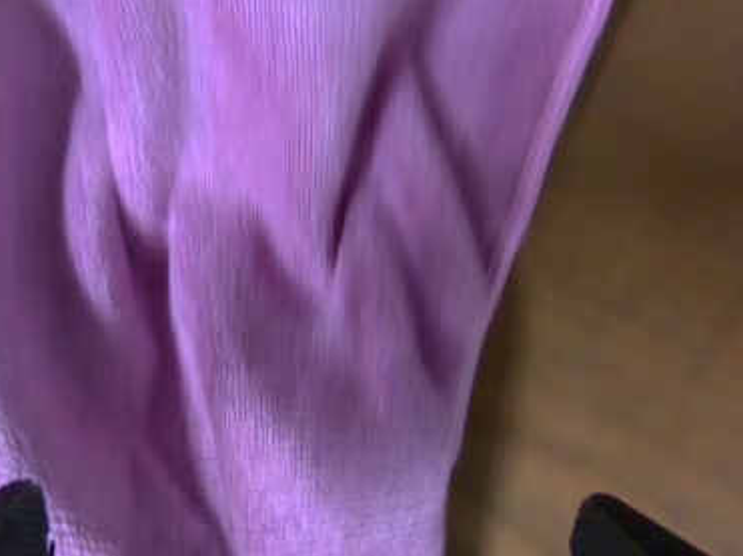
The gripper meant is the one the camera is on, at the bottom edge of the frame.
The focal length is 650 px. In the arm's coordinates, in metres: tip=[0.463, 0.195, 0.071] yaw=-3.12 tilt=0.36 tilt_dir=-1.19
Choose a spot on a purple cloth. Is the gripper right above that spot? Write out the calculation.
Purple cloth: at (119, 185)
Where the gripper would land: (340, 427)
Error right in the picture ≈ -0.058 m
Error up in the picture ≈ 0.058 m
Picture right, in the arm's axes = (cos(yaw), sin(yaw)) = (cos(-3.12), sin(-3.12)) = (-1.000, -0.022)
Picture up, in the arm's axes = (-sin(yaw), cos(yaw)) = (0.022, -1.000)
Move = error right · picture right + error up · picture up = -0.058 · (-1.000, -0.022) + 0.058 · (0.022, -1.000) = (0.059, -0.057) m
Target = tip + move = (0.463, 0.195) + (0.059, -0.057) = (0.522, 0.138) m
Distance to move = √(0.059² + (-0.057)²) = 0.082 m
Lined up (within 0.02 m)? 0.082 ≥ 0.02, so no
